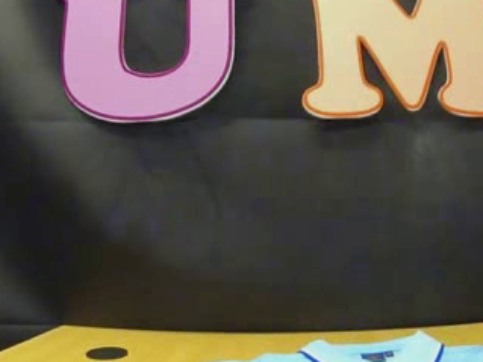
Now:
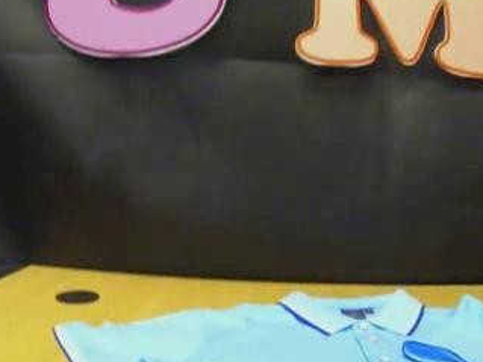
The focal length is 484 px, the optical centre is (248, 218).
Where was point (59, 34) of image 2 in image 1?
[77, 102]
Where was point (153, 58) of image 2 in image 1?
[168, 122]
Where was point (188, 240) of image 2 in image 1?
[213, 294]
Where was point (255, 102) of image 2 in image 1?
[268, 158]
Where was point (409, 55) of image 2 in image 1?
[414, 101]
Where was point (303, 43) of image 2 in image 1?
[310, 98]
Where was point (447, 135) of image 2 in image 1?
[457, 176]
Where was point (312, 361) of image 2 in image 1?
out of view
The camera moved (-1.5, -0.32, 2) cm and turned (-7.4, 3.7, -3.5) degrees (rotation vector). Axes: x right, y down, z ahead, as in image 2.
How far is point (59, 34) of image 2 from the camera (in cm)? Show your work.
Match in image 1: (77, 102)
Lens distortion: too large to triangulate
Depth ≈ 59.9 cm
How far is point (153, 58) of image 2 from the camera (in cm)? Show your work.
Match in image 1: (168, 122)
Lens distortion: too large to triangulate
Depth ≈ 61.3 cm
